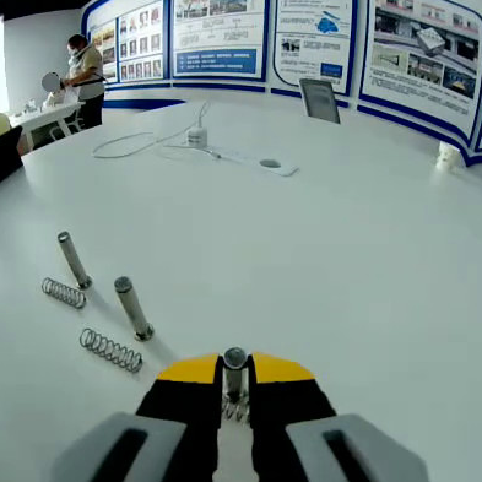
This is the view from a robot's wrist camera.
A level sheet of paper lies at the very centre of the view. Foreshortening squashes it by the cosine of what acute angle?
52 degrees
